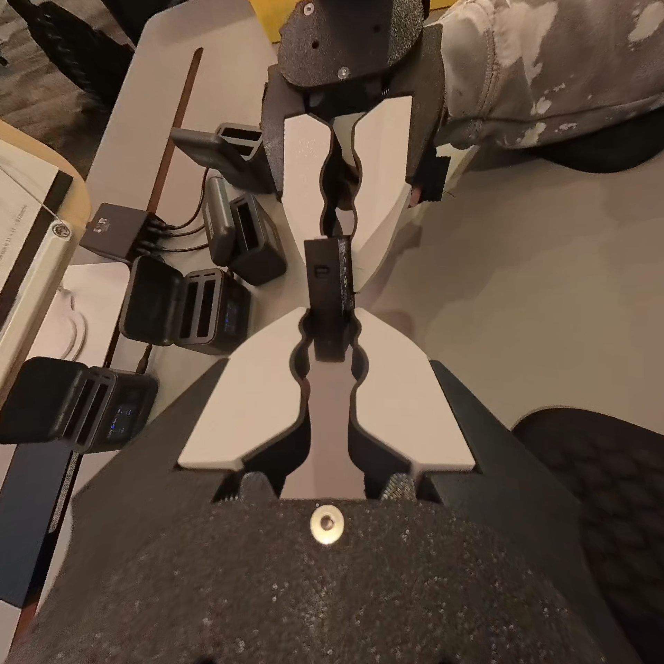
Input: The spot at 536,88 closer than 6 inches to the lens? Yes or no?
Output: no
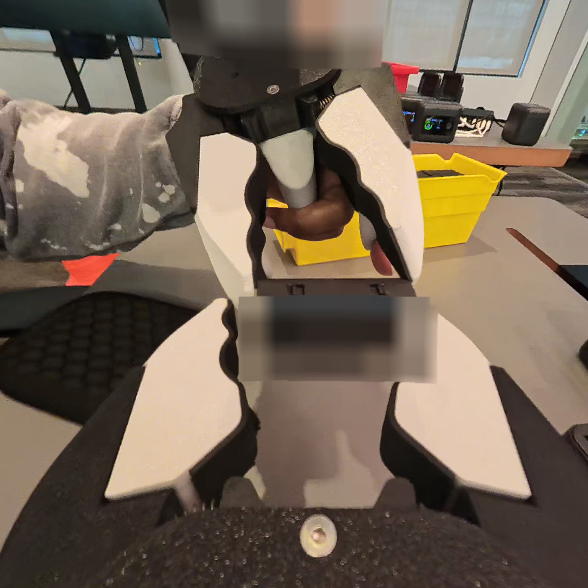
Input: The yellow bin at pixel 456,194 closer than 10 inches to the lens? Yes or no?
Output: no
